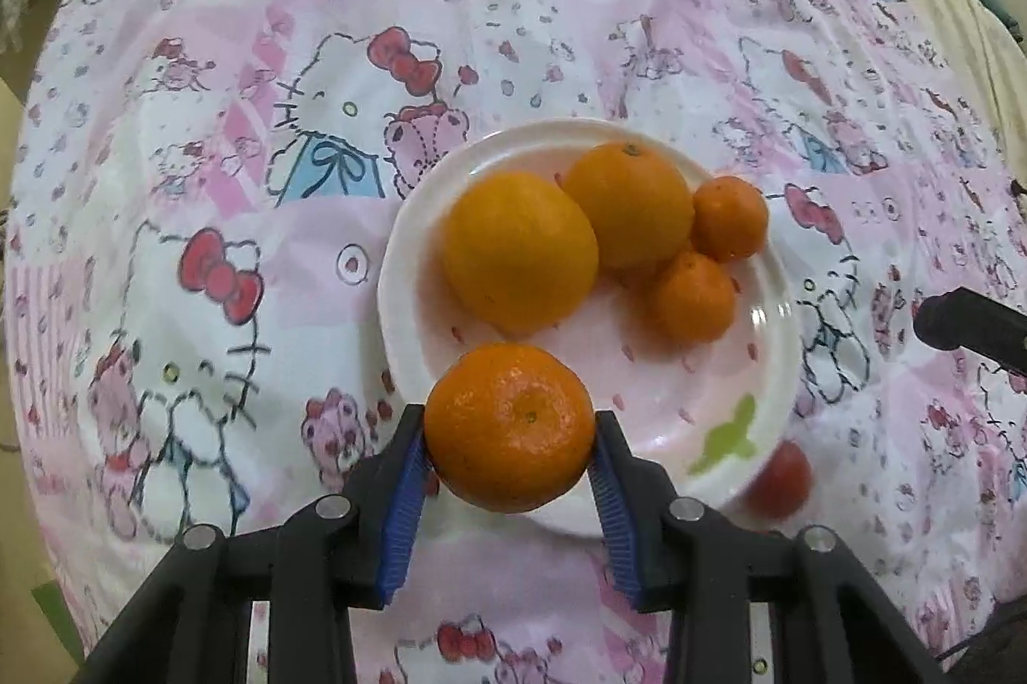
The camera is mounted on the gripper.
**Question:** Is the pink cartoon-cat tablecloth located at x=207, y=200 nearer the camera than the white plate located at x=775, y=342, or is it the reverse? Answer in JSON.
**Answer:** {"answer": "pink cartoon-cat tablecloth"}

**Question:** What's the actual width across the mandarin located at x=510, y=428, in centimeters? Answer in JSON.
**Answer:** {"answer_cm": 4.1}

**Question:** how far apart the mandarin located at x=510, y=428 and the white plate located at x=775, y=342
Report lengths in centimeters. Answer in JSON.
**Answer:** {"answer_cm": 16.8}

